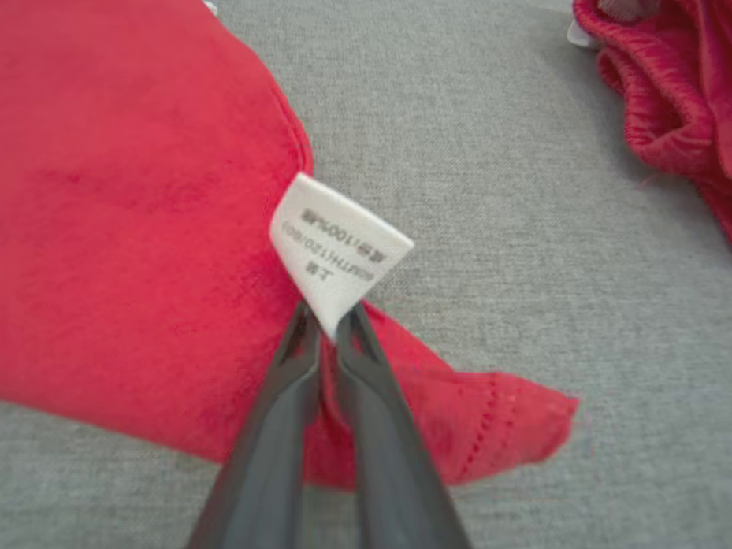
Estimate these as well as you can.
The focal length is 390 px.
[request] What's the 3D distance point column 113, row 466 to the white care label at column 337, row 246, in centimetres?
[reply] 6.7 cm
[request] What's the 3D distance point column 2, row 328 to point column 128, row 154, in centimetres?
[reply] 5.1 cm
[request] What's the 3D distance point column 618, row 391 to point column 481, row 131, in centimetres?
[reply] 9.4 cm
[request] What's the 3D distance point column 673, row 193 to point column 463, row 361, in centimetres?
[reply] 11.0 cm
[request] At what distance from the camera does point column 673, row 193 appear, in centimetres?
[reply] 15.2 cm
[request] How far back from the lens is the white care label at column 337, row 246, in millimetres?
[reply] 76 mm
